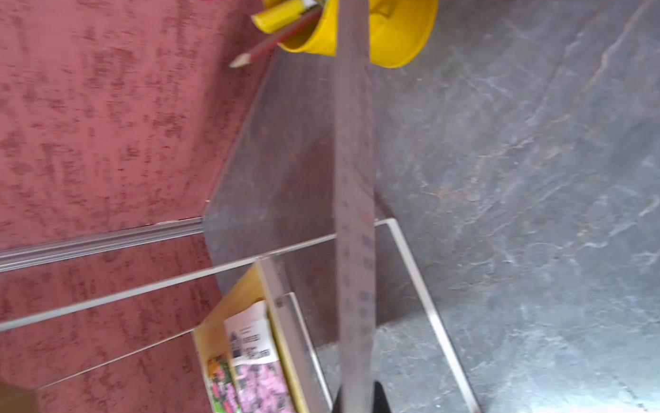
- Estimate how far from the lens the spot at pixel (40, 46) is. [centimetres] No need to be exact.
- 41 cm
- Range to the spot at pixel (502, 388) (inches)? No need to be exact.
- 11 in
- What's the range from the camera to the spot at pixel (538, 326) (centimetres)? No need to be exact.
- 24 cm
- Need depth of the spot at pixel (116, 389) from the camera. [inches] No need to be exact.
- 30 in
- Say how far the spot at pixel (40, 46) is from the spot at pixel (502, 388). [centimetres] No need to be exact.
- 60 cm
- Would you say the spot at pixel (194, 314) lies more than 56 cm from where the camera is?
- yes
